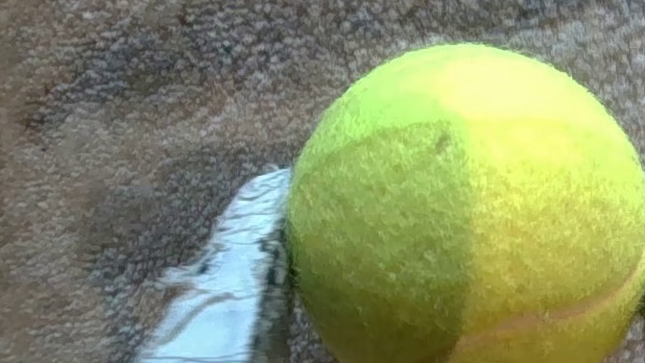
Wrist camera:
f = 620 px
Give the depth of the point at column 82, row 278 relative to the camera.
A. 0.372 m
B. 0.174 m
B.
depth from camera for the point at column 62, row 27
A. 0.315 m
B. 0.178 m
B.
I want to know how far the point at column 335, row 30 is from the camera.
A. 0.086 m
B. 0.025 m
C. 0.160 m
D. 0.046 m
C.
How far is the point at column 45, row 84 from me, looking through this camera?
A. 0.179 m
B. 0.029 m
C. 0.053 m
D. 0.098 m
A.
